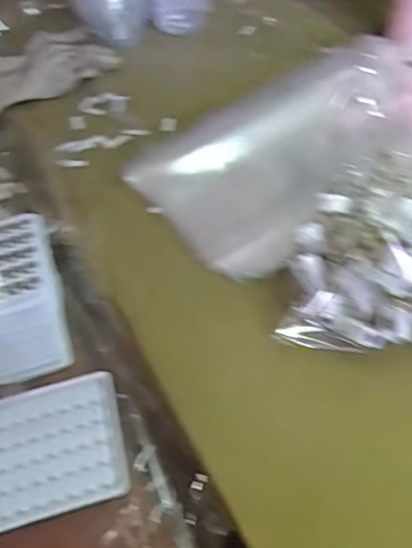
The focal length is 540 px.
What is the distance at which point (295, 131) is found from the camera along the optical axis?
1.801 ft

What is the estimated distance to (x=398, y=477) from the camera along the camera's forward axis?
1.139ft

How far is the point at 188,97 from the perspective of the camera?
0.616 meters

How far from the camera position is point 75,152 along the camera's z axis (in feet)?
1.817

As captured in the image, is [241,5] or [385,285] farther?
[241,5]

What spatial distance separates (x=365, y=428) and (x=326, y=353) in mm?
57

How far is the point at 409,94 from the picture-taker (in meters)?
0.551

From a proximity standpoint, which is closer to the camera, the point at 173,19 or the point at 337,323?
the point at 337,323

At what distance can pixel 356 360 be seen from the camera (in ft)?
1.276

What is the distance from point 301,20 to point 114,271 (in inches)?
18.47

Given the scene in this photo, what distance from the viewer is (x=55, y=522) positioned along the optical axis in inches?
15.00

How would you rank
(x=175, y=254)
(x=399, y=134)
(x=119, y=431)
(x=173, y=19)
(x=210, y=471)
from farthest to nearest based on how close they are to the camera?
(x=173, y=19)
(x=399, y=134)
(x=175, y=254)
(x=119, y=431)
(x=210, y=471)

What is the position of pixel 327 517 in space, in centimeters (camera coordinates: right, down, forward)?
(7.2, 14.5, 33.7)

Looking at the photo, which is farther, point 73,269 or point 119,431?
point 73,269

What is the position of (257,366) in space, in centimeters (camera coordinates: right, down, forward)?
(3.7, 6.7, 40.2)

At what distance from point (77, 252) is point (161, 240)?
0.245 ft

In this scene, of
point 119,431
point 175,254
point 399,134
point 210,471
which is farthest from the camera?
point 399,134

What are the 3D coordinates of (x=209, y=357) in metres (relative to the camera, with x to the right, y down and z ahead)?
(0.002, 0.061, 0.411)

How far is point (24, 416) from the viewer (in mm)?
426

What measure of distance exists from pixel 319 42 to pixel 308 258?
41.0 cm

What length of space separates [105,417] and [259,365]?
0.122m

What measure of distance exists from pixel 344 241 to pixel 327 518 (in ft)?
0.592

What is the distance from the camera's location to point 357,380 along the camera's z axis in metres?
0.380
